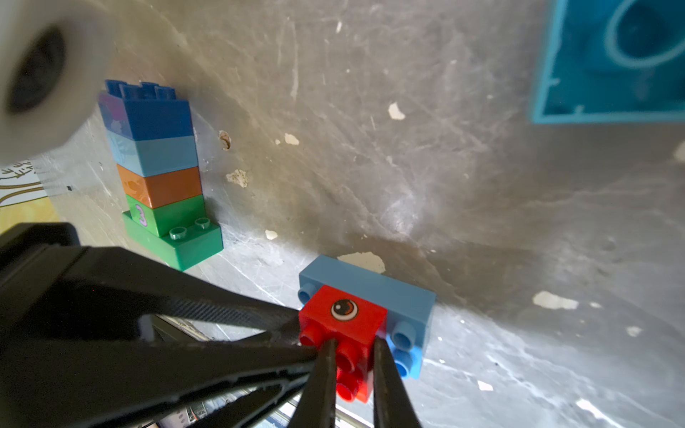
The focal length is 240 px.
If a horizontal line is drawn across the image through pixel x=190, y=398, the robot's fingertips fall above it.
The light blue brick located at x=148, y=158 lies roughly 14 centimeters from the fingertips.
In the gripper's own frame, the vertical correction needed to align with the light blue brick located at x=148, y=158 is 6 centimeters up.
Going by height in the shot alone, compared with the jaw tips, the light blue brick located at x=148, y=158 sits higher.
